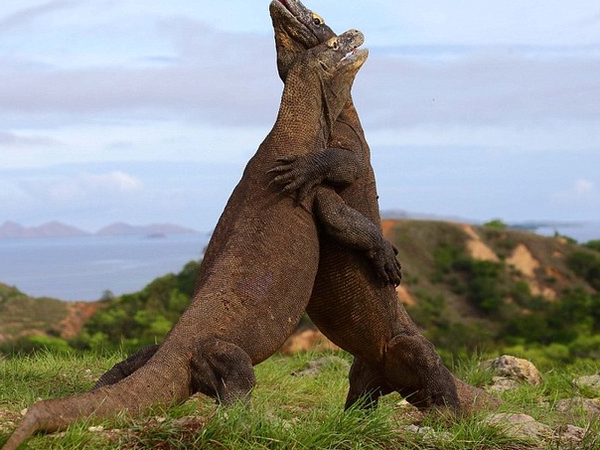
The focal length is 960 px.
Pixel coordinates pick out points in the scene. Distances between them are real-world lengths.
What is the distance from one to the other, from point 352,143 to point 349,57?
1.95 feet

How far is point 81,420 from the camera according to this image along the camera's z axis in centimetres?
504

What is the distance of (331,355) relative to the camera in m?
11.7

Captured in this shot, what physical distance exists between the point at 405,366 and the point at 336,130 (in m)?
1.74

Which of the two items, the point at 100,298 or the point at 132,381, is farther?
the point at 100,298

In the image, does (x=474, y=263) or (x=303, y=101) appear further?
(x=474, y=263)

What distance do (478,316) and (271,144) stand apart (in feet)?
58.5

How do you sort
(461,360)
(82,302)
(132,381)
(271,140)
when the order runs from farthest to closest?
(82,302) > (461,360) > (271,140) > (132,381)

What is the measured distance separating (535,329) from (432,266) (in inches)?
120

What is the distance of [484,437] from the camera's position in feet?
20.3

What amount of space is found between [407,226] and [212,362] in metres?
19.0

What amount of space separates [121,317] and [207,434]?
19.0 meters

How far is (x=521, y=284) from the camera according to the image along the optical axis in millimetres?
24639

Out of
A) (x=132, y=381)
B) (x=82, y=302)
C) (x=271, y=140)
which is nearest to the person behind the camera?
(x=132, y=381)

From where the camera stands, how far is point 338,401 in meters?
8.17

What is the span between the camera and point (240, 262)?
5990 millimetres

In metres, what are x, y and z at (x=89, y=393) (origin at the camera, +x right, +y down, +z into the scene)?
(-1.13, 0.91, 5.18)

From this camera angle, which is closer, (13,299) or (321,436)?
(321,436)

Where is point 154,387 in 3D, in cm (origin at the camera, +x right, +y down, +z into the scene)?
(-83, 93, 549)

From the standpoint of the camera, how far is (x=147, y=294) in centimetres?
2539

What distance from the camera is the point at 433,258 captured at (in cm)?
2395

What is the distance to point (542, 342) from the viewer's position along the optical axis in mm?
21497

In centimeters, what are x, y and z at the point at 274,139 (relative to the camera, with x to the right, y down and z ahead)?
(-17, -57, 638)
